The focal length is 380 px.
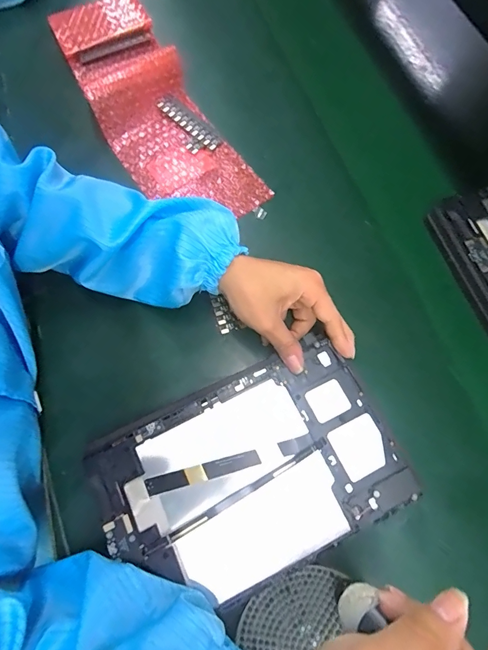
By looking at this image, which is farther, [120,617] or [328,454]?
[328,454]

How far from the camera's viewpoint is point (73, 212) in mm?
312

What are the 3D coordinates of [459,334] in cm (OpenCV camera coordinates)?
(21.6, 0.9, 38.0)

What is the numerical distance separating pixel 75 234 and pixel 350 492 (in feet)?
1.014

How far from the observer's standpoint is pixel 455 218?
0.388m

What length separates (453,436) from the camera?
349 millimetres

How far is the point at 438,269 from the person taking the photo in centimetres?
40.1

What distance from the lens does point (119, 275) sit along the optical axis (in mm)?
345

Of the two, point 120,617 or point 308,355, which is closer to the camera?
point 120,617

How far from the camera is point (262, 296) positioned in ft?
1.017

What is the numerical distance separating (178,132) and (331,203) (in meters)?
0.207

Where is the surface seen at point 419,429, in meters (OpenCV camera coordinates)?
(0.164, 0.097, 0.355)

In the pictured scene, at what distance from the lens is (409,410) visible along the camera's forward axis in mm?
364

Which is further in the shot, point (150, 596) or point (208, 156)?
point (208, 156)

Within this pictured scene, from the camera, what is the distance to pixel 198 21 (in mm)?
618

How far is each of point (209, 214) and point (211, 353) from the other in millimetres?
132

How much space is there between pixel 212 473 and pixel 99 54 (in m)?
0.532

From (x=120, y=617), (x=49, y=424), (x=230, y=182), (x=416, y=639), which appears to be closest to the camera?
(x=416, y=639)

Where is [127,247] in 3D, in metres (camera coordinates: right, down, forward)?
(-0.102, -0.069, 0.330)

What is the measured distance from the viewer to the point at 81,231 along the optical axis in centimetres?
31.0

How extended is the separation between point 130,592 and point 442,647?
0.197m

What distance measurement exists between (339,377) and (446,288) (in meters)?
0.164

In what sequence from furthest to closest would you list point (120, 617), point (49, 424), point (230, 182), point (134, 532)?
1. point (230, 182)
2. point (49, 424)
3. point (134, 532)
4. point (120, 617)
